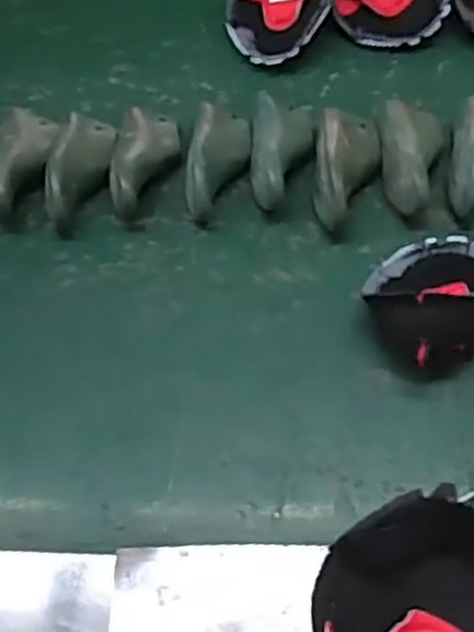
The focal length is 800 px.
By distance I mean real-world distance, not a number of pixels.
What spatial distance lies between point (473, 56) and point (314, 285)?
31.3 cm

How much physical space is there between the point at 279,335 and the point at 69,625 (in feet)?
1.02

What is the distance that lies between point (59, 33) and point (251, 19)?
0.23 m

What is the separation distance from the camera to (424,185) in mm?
746

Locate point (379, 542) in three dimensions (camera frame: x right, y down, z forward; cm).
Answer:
(5.7, 9.1, 31.1)

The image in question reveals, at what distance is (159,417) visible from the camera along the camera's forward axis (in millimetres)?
707

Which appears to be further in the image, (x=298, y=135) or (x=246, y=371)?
(x=298, y=135)

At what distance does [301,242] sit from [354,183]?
7.5 cm

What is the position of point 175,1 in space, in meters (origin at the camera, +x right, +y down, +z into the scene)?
(-0.069, -0.357, 0.971)

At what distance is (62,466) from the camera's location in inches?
26.93

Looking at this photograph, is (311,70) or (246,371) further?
(311,70)

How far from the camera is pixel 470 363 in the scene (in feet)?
2.31

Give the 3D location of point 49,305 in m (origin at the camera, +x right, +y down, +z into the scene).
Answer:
(-0.180, -0.008, 0.786)

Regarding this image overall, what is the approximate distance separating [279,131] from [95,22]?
12.03 inches

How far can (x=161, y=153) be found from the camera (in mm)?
814

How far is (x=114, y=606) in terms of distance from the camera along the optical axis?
0.60 meters

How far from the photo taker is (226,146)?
823 mm

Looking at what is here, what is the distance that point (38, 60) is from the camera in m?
0.96

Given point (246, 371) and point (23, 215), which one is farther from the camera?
point (23, 215)

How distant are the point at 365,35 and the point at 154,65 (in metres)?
0.23

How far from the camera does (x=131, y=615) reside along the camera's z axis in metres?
0.60
